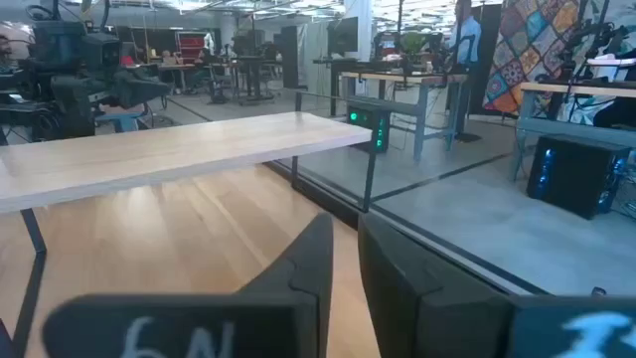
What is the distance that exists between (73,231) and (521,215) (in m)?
2.628

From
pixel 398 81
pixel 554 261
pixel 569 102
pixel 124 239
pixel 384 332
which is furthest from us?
pixel 398 81

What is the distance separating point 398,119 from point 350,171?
1211 mm

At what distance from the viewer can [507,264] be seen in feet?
5.840

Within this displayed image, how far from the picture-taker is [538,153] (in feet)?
8.756

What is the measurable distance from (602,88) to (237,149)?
3.067 meters

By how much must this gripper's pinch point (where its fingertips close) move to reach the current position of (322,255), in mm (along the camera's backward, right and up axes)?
(35, -10, 1)

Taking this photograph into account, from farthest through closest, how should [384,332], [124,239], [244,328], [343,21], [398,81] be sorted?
[343,21] > [398,81] > [124,239] > [384,332] > [244,328]

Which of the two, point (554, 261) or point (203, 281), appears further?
point (554, 261)

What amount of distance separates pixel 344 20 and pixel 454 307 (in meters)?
4.965

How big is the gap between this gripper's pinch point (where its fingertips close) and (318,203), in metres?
0.458

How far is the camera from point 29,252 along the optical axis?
0.430 m

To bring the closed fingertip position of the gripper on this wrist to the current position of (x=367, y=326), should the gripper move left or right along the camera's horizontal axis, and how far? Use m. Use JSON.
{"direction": "right", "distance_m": 0.036}

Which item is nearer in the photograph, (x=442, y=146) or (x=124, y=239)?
(x=124, y=239)

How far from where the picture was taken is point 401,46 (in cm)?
378.7

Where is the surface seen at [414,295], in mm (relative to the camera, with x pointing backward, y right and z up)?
(-63, 19, -23)

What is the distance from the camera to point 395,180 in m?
3.057

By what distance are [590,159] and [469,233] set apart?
1.068 m

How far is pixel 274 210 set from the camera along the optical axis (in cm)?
55.2

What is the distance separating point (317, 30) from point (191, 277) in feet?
15.395

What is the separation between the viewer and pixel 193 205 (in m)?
0.569

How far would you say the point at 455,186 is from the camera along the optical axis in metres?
2.887

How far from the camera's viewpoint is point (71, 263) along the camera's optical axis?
408 millimetres

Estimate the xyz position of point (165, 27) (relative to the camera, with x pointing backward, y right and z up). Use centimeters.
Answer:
(-423.6, -201.9, 199.4)

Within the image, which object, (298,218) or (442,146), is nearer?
(298,218)

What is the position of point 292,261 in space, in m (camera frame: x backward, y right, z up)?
(-0.071, -0.006, -0.018)

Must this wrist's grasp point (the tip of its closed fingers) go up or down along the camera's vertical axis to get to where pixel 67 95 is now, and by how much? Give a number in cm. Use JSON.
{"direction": "up", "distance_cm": 15.6}
